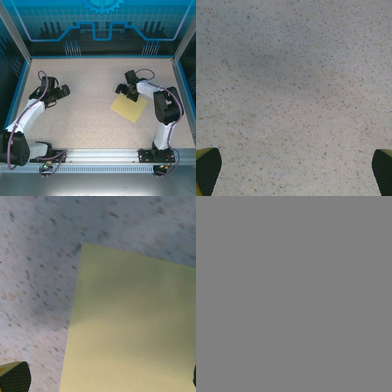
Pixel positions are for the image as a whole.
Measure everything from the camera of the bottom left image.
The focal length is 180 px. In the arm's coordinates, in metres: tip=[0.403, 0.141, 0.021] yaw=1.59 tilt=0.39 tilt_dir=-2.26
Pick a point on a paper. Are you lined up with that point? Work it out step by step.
Paper: at (146, 339)
Going straight down, the gripper lands at: (119, 359)
Gap right in the image ≈ 0.016 m
Gap up in the image ≈ 0.015 m
Image right, in the arm's axes = (cos(yaw), sin(yaw)) = (cos(1.59), sin(1.59)) = (-0.019, 1.000)
Image up, in the arm's axes = (-sin(yaw), cos(yaw)) = (-1.000, -0.019)
Move = gap right × image right + gap up × image up = 0.016 × (-0.019, 1.000) + 0.015 × (-1.000, -0.019) = (-0.015, 0.016) m
New position = tip + move = (0.403, 0.141) + (-0.015, 0.016) = (0.388, 0.157) m
Length of the move = √((-0.015)² + 0.016²) = 0.022 m
Lined up (within 0.02 m)? 0.022 ≥ 0.02, so no
